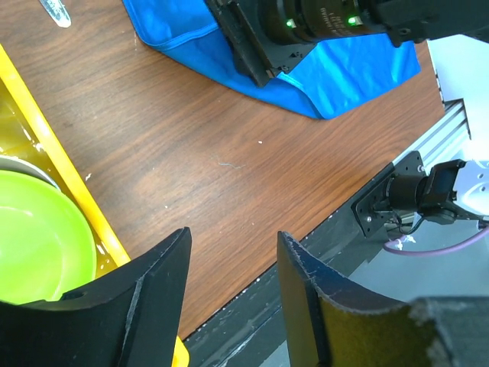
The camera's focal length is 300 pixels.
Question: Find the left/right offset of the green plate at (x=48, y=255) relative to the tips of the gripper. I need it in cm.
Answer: Left by 15.2 cm

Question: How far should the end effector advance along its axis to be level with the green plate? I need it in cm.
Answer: 3.6 cm

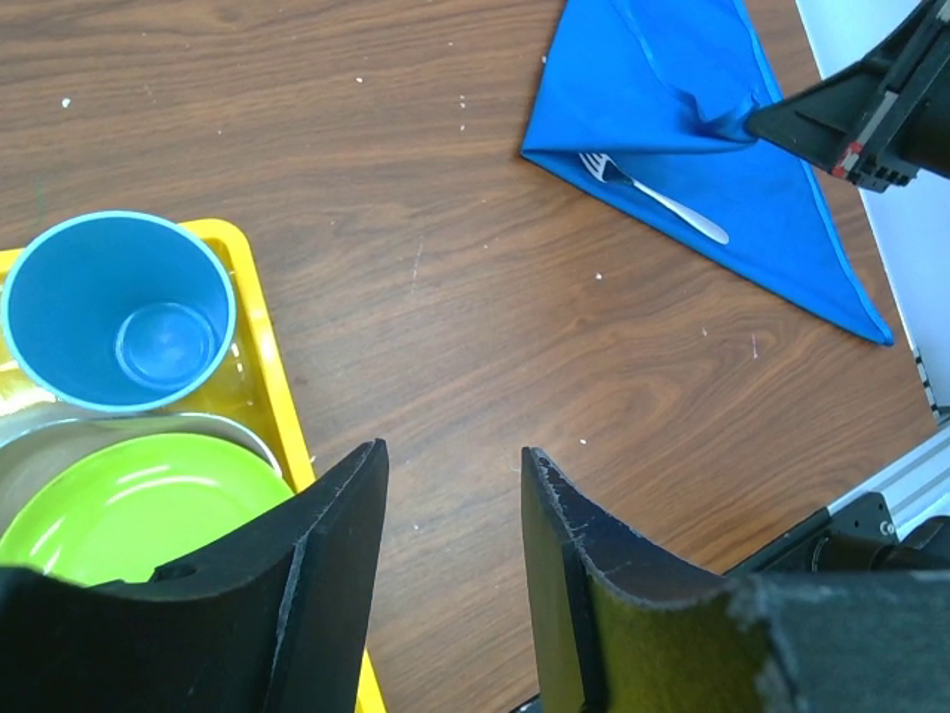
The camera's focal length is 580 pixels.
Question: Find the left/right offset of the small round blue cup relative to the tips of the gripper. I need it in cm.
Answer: Left by 20.4 cm

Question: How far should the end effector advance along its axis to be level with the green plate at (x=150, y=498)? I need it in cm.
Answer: 6.8 cm

